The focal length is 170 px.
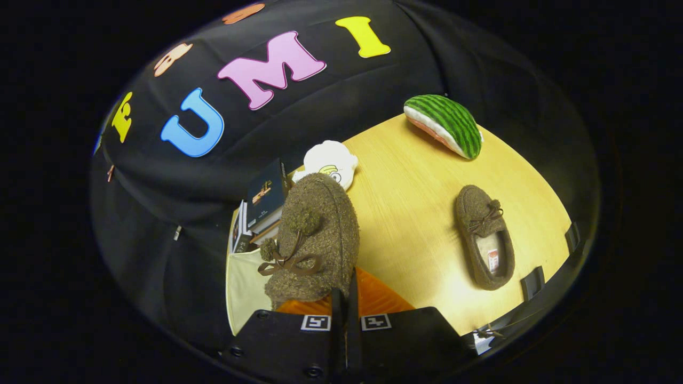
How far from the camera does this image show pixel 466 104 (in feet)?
2.140

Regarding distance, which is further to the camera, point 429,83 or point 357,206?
point 429,83

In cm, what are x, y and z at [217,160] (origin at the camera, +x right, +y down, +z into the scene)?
(-59.2, -20.5, 63.2)

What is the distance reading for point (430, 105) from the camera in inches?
14.43

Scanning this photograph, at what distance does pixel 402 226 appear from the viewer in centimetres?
37.9

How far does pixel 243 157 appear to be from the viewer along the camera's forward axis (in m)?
0.678

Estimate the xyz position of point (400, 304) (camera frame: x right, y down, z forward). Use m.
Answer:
(0.031, 0.068, 0.077)

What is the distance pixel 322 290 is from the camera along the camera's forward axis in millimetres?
96

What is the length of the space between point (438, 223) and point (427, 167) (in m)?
0.192

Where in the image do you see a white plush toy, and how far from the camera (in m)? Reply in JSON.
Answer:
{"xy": [332, 161], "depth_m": 0.476}

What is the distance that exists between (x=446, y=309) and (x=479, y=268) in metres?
0.109

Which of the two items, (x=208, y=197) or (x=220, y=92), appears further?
(x=208, y=197)

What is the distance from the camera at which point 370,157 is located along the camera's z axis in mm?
572

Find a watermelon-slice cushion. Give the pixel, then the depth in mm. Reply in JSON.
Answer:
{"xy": [445, 125], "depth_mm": 347}

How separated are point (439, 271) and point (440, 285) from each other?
3.2cm

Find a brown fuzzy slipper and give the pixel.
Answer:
(315, 234)

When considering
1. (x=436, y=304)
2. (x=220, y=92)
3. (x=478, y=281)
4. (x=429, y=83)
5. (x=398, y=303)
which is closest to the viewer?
(x=398, y=303)

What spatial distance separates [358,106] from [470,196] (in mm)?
646

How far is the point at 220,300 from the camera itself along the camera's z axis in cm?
63.5

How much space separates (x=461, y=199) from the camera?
0.276 m

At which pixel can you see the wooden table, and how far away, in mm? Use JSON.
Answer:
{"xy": [416, 213], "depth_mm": 380}
